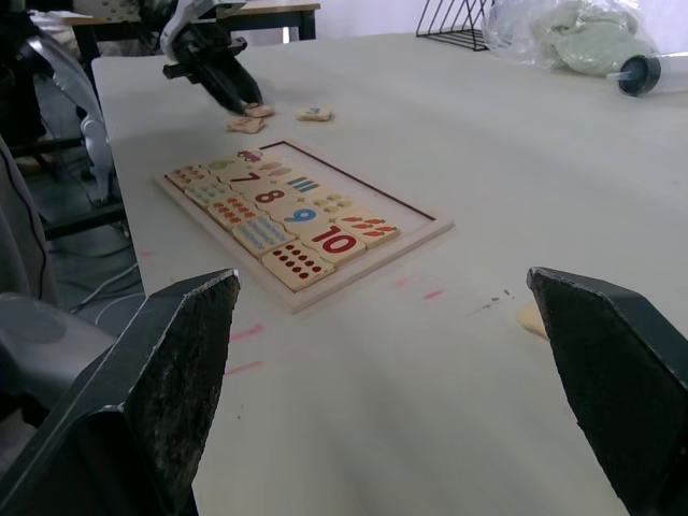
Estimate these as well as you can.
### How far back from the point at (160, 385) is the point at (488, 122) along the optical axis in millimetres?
376

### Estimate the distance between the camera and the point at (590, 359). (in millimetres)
78

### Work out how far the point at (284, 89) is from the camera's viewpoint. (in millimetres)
546

